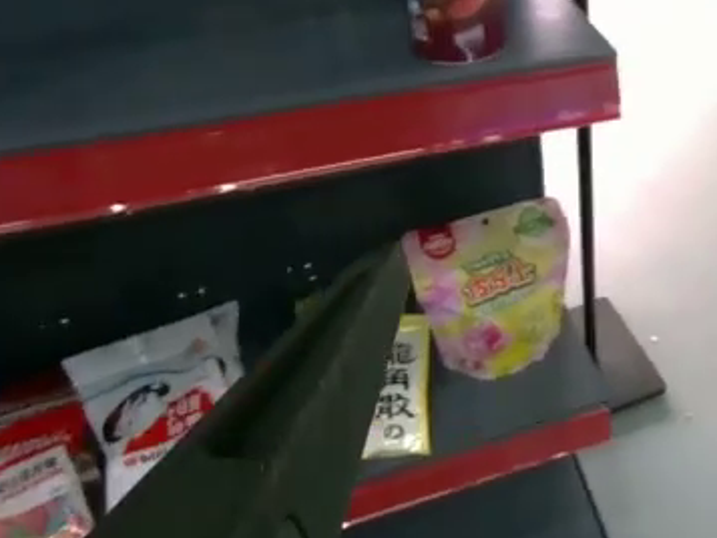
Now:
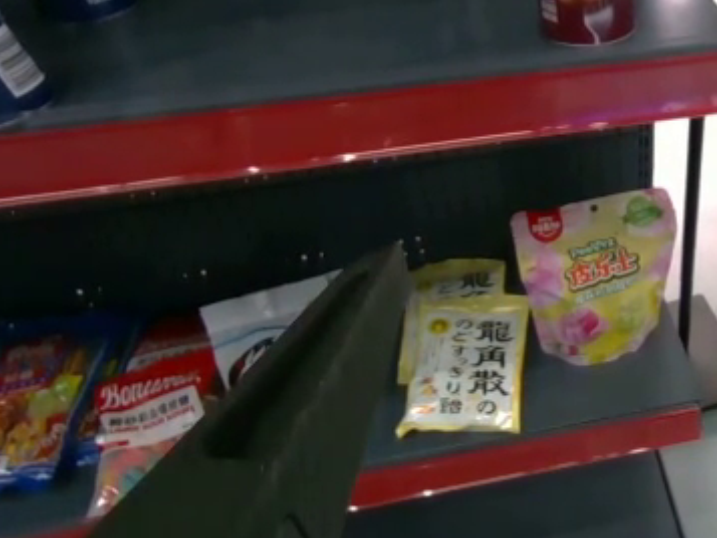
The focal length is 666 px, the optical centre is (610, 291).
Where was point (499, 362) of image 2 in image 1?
[402, 384]
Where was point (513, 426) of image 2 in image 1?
[422, 448]
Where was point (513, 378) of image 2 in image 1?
[418, 399]
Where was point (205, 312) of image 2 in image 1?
[69, 364]
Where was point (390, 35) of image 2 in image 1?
[254, 60]
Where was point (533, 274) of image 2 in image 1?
[429, 292]
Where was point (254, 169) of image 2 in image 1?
[117, 207]
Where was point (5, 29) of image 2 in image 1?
out of view
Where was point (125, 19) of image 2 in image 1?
out of view
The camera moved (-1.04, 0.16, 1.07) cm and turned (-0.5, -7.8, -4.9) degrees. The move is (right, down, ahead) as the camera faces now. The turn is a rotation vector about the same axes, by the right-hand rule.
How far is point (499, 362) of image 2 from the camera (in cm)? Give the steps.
In image 1: (402, 384)
Lens distortion: small
Without the rotation = (402, 384) rotated by (0.5, 7.8, 4.9) degrees = (491, 361)
Parallax in x = 491 - 499 = -8 px, too small to triangulate
Estimated depth ~ 76.5 cm
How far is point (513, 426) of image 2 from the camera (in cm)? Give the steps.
In image 1: (422, 448)
Lens distortion: small
Without the rotation = (422, 448) rotated by (0.5, 7.8, 4.9) degrees = (505, 425)
Parallax in x = 505 - 513 = -8 px, too small to triangulate
Estimated depth ~ 71.6 cm
